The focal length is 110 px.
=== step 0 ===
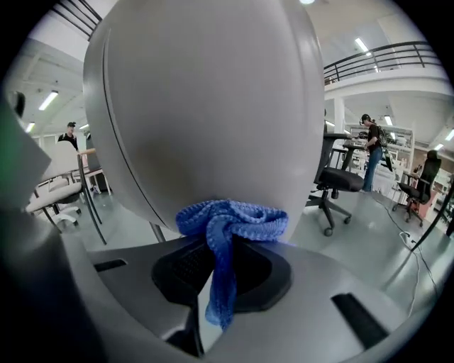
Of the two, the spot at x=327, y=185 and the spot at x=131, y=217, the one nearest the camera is the spot at x=327, y=185.
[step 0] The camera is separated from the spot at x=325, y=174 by 62.8 centimetres.
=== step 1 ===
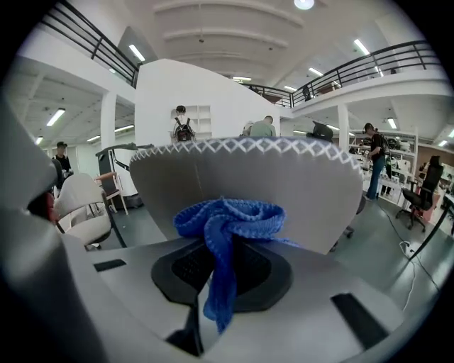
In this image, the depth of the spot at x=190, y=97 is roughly 207.7 centimetres.
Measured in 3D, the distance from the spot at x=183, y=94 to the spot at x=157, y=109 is 71.3 centimetres.
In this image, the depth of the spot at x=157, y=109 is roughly 203.1 centimetres.
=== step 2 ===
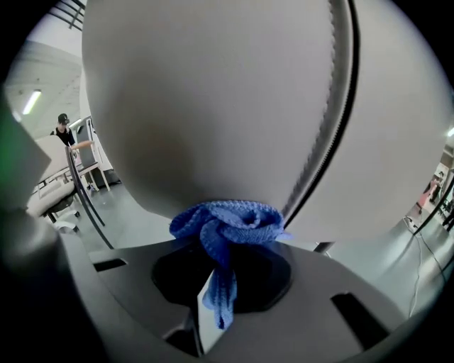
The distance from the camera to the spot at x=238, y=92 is 10.4 centimetres.
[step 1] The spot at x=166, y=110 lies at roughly 206.7 centimetres from the camera.
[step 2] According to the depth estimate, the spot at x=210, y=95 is 10.5 centimetres from the camera.
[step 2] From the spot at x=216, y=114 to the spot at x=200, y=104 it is 2.4 centimetres.
